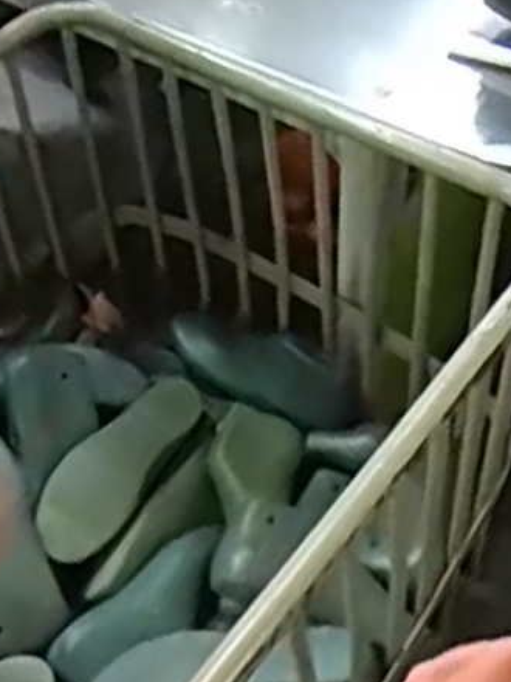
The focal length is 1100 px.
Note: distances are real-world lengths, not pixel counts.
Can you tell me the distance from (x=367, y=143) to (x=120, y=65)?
29.5cm

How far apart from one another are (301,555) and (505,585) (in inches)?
34.47

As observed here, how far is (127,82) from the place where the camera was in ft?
3.811

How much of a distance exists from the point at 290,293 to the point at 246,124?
223 millimetres

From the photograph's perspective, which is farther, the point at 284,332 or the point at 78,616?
the point at 284,332

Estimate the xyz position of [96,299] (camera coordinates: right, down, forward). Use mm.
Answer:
(-217, -56, 1492)

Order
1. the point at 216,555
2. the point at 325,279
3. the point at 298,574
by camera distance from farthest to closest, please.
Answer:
the point at 325,279 → the point at 216,555 → the point at 298,574

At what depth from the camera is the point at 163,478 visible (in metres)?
1.177

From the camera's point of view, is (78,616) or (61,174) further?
(61,174)

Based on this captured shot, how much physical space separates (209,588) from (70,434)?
24.4 cm

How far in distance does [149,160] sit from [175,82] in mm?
162

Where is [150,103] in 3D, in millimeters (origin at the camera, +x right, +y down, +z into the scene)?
(-114, -260, 1189)

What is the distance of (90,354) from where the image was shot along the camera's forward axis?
121.1cm

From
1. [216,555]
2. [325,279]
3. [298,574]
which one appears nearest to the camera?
[298,574]

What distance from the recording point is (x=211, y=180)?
1189 mm

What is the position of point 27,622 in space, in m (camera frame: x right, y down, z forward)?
(-0.216, 0.264, 1.046)

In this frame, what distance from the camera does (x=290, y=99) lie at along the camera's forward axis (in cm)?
104.1

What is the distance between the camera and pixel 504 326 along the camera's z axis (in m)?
0.801

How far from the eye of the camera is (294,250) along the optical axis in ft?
3.865

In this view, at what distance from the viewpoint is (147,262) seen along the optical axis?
4.478 feet

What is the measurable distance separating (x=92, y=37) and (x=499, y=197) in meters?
0.455

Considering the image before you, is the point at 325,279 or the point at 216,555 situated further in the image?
the point at 325,279

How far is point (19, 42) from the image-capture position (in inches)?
41.14
